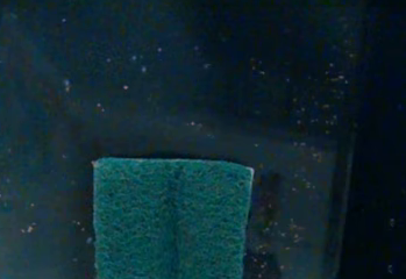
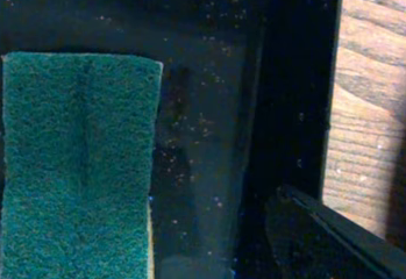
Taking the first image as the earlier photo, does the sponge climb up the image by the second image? yes
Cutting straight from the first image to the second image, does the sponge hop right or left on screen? left
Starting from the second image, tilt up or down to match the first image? up
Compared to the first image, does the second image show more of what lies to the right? yes
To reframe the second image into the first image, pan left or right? left
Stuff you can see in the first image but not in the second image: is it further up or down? up
